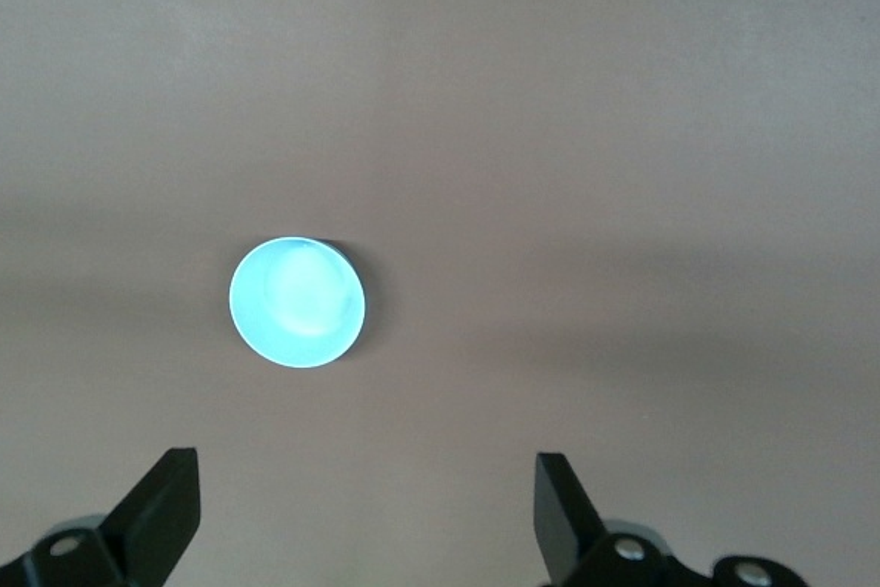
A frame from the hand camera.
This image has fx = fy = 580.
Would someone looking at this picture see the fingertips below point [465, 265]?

yes

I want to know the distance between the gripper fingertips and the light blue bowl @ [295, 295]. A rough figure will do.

387 millimeters

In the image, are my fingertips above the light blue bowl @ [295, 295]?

no

